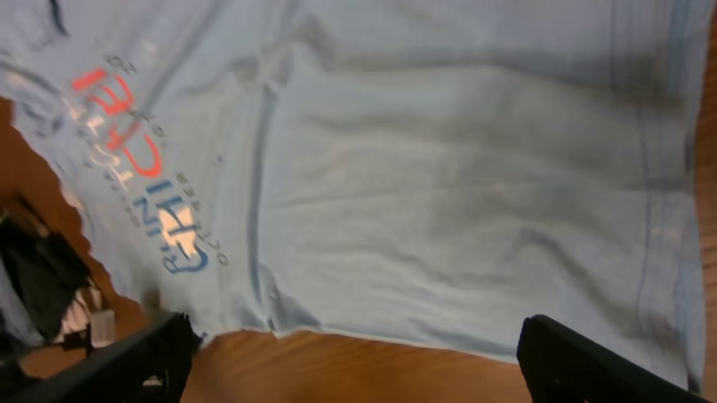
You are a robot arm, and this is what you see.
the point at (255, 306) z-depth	418 mm
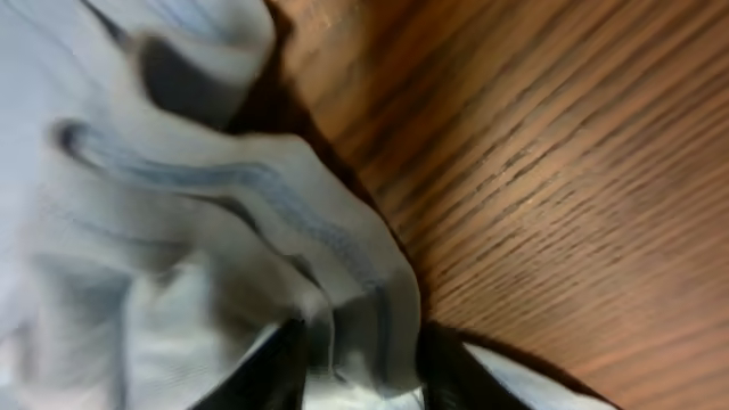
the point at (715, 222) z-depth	78 mm
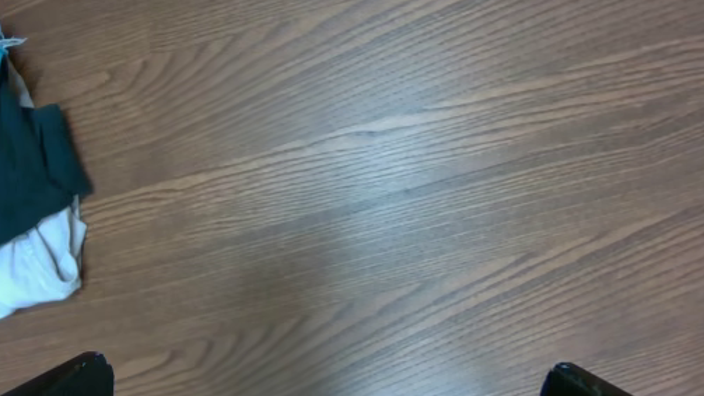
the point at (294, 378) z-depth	432 mm
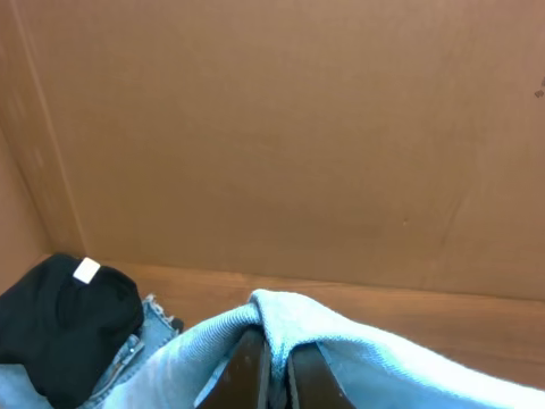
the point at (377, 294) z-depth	875 mm
